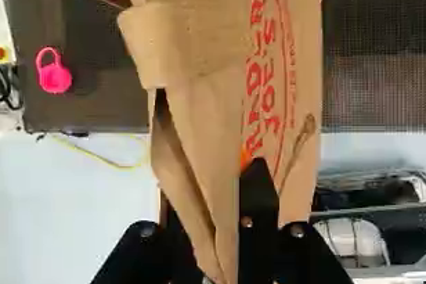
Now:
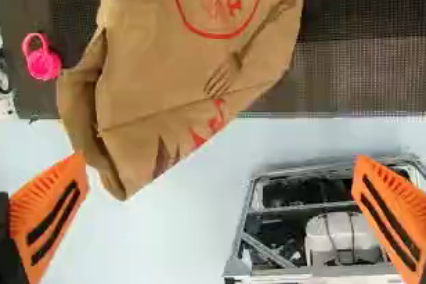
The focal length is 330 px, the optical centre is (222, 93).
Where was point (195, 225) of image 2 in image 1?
hidden
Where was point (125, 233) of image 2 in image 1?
hidden
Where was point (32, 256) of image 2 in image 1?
moved
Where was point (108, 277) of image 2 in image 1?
out of view
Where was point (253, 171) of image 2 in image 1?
hidden
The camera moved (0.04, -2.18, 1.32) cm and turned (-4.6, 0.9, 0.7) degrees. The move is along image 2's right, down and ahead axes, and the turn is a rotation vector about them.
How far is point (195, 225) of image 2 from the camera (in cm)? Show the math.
Match in image 1: hidden, so can't triangulate
Depth by eye ~ 141.9 cm
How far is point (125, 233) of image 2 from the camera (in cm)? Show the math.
Match in image 1: hidden, so can't triangulate
Depth by eye ~ 150.6 cm
